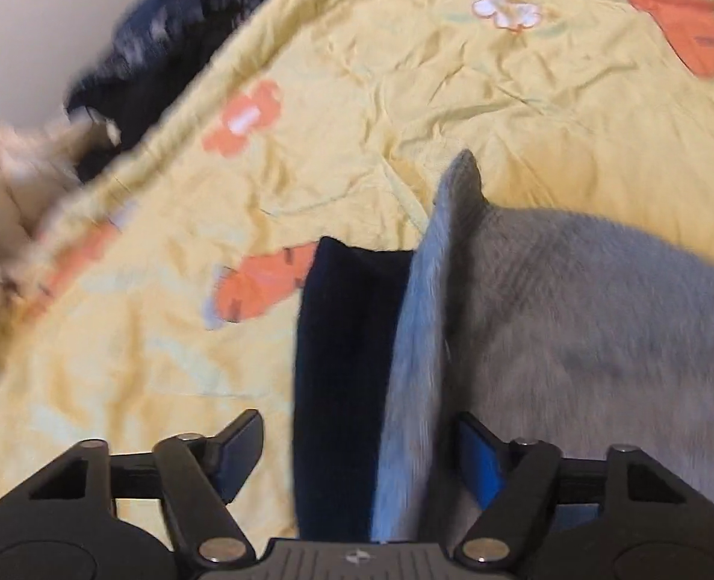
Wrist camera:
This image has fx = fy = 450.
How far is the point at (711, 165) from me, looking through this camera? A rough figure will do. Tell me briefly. Looking through the camera, the point at (711, 165) is about 19 centimetres away.
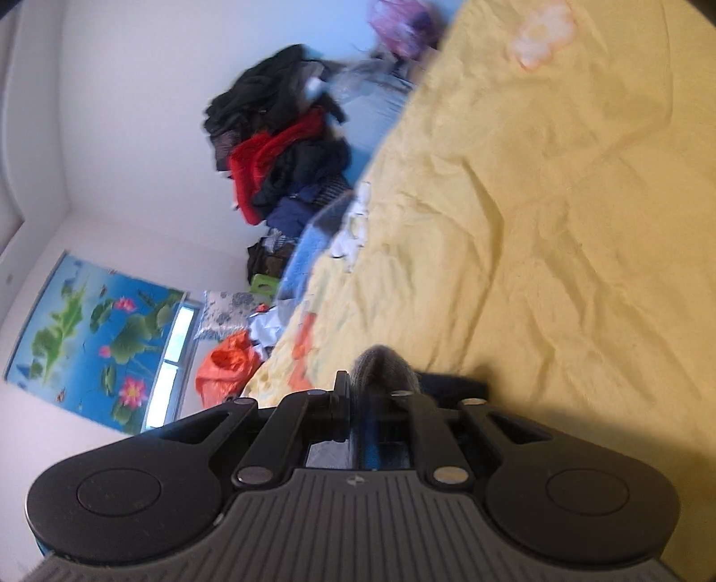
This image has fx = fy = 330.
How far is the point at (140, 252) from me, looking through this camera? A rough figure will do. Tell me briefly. Looking through the camera, the point at (140, 252) is about 246 centimetres away.
